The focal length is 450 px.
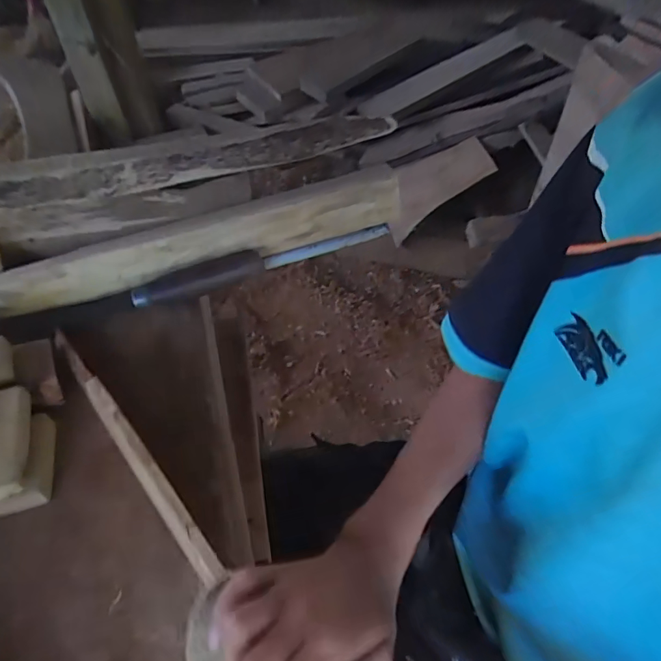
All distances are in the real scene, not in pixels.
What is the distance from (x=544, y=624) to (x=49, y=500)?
34.5cm

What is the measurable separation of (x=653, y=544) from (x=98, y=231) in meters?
0.51

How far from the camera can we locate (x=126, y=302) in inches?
17.31

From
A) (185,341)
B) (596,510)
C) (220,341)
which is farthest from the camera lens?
(220,341)

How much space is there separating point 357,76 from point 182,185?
1.59 meters

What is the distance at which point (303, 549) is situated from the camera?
469 mm

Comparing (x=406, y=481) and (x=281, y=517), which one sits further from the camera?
(x=281, y=517)

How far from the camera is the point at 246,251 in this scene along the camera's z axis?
0.48 metres

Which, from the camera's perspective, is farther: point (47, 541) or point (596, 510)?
point (47, 541)

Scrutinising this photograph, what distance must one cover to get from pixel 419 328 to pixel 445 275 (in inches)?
9.70

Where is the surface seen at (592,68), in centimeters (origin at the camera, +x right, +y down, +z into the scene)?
(52.7, -52.7, 91.1)

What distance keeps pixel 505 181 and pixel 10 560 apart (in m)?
1.64

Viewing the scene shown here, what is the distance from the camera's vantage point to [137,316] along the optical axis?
427 millimetres

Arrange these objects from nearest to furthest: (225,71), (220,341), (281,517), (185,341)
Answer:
1. (185,341)
2. (281,517)
3. (220,341)
4. (225,71)

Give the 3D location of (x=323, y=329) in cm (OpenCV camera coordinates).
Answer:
(-2.3, -0.3, 139.9)

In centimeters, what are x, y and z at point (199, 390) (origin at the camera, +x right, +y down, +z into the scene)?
(-11.4, 5.2, 39.3)

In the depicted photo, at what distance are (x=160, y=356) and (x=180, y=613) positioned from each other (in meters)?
0.20

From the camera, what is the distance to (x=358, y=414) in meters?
1.21

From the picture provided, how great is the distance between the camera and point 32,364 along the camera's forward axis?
379mm

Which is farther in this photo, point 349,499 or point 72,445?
point 349,499

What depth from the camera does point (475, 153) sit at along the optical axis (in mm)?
1533

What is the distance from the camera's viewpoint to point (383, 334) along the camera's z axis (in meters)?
1.34

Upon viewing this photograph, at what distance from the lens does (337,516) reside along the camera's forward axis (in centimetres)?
49.5
